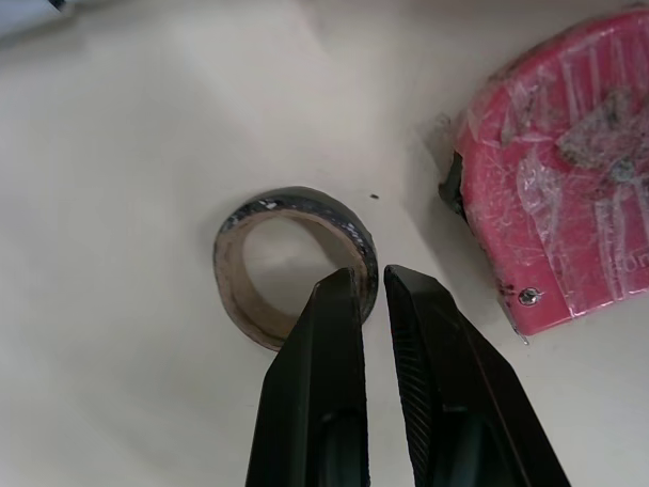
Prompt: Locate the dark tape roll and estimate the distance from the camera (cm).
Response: [238, 293], 10.7 centimeters

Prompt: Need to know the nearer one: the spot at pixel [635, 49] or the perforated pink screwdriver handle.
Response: perforated pink screwdriver handle not found

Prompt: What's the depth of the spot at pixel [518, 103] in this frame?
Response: 7.5 centimeters

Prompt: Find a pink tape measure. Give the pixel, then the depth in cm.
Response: [587, 195], 8.1 centimeters

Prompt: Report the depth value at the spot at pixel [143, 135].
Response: 9.6 centimeters

